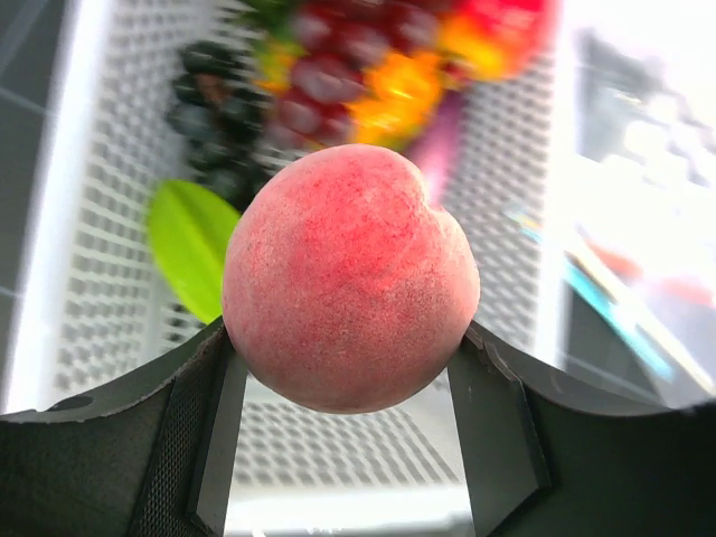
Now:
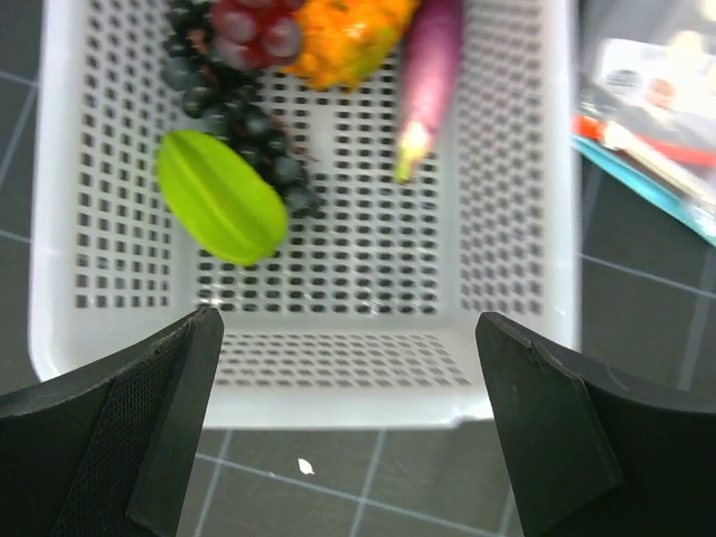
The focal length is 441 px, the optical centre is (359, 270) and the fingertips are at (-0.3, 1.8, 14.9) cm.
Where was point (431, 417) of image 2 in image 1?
[427, 514]
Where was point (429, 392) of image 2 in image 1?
[423, 487]
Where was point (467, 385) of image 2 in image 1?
[455, 481]
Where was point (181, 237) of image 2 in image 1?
[157, 290]
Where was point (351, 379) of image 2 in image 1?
[349, 471]
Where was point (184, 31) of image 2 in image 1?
[196, 74]
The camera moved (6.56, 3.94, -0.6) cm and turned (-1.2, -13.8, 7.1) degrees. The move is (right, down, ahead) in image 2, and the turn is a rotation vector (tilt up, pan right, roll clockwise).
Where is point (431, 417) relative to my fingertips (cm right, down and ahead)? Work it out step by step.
Match in image 1: (427, 514)
Lens distortion: small
With the camera's turn undone = (427, 514) rotated by (1.2, 13.8, -7.1) degrees = (573, 503)
Parallax in x = 573 - 431 = 142 px
Pixels from centre = 573 - 359 = 214 px
Depth = (focal length * move right - pixels from centre * move ahead) / parallax = (441 * 6.56 - 214 * (-0.6)) / 142 = (2892.96 - (-128.4)) / 142 = 3021.36 / 142 = 21.3 cm
Right of the camera = (x - centre x) * depth / focal length = (431 - 359) * 21.3 / 441 = 3.5 cm
Down from the camera = (y - centre y) * depth / focal length = (417 - 270) * 21.3 / 441 = 7.1 cm
Offset = (right, down, depth) - fingertips = (3.5, 7.1, 21.3) - (-0.3, 1.8, 14.9) = (3.8, 5.3, 6.4) cm
Between the fingers? no
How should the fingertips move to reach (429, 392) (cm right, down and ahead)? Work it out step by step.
Match in image 1: (423, 487)
Lens distortion: small
With the camera's turn undone = (423, 487) rotated by (1.2, 13.8, -7.1) degrees = (565, 474)
Parallax in x = 565 - 429 = 136 px
Pixels from centre = 565 - 359 = 206 px
Depth = (focal length * move right - pixels from centre * move ahead) / parallax = (441 * 6.56 - 206 * (-0.6)) / 136 = (2892.96 - (-123.6)) / 136 = 3016.56 / 136 = 22.2 cm
Right of the camera = (x - centre x) * depth / focal length = (429 - 359) * 22.2 / 441 = 3.5 cm
Down from the camera = (y - centre y) * depth / focal length = (392 - 270) * 22.2 / 441 = 6.1 cm
Offset = (right, down, depth) - fingertips = (3.5, 6.1, 22.2) - (-0.3, 1.8, 14.9) = (3.8, 4.3, 7.3) cm
Between the fingers? no
